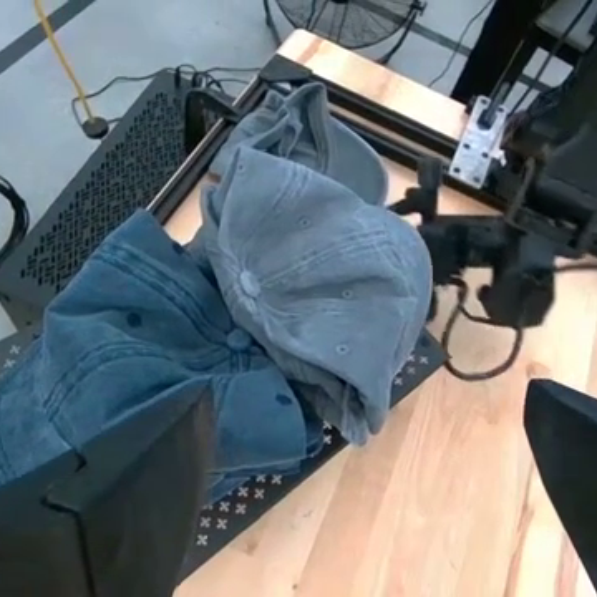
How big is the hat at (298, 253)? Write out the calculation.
Real size ≈ 16.8 cm
Opposite edges: (222, 177), (405, 360)
Size in pixels = √((405 − 222)² + (360 − 177)²) = 259 px
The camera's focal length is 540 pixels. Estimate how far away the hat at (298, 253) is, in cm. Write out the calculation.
Depth = focal length × real size ÷ size in pixels = 540 × 16.8 ÷ 259 = 35.0 cm
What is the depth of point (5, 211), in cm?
150.3
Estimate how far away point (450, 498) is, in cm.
54.3
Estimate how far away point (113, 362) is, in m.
0.287
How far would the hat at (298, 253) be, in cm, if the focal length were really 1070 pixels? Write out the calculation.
Depth = focal length × real size ÷ size in pixels = 1070 × 16.8 ÷ 259 = 69.4 cm
